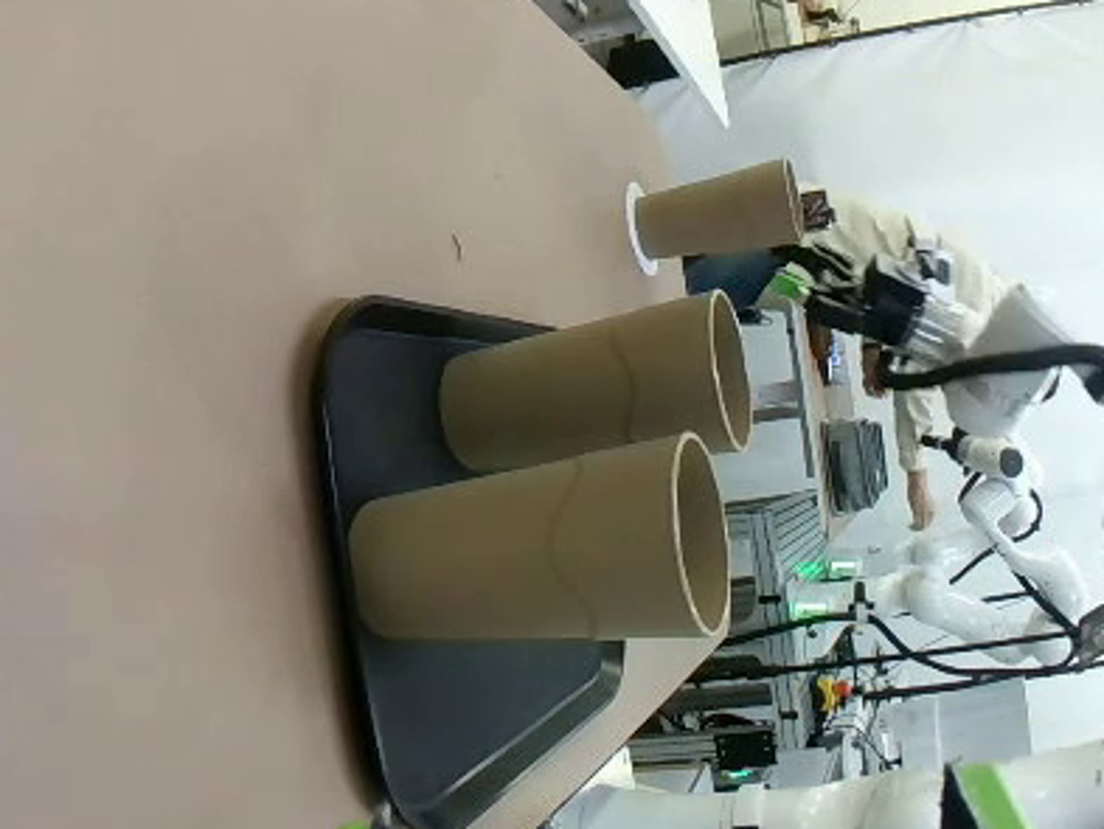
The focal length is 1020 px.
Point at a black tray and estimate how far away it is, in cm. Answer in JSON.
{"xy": [456, 717], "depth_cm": 50.8}
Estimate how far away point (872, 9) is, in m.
3.772
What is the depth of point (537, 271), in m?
0.742
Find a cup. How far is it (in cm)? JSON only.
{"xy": [599, 543], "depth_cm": 38.4}
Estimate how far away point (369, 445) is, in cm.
46.7
